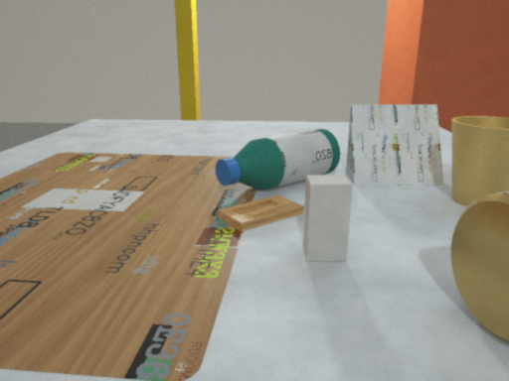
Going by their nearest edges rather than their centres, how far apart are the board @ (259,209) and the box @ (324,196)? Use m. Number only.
0.057
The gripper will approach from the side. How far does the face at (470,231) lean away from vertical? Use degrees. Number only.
0
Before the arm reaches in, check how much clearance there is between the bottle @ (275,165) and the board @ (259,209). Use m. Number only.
0.023
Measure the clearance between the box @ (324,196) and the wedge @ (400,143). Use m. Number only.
0.177
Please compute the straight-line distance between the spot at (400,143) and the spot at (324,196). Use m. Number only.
0.256
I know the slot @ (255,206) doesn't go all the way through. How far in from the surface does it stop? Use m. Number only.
0.004
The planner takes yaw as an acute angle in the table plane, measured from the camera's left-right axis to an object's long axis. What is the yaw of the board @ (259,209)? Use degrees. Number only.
36
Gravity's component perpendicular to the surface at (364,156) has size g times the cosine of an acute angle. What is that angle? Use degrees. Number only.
60
